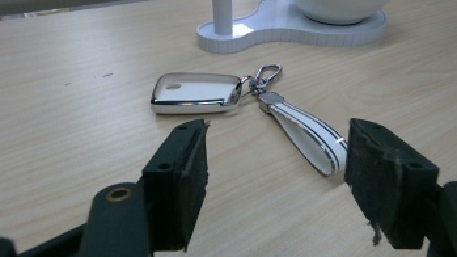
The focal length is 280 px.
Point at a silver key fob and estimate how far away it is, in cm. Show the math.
Position in the image: (189, 93)
Opposite edges: (152, 93), (240, 93)
Size in the image = 240 − 152 = 88 px
Physical size ≈ 6.5 cm
Distance from the camera = focal length × physical size / size in the image = 280 × 6.5 / 88 = 20.7 cm
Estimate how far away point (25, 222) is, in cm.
14.5
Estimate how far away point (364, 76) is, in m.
0.27
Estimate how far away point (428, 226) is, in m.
0.07
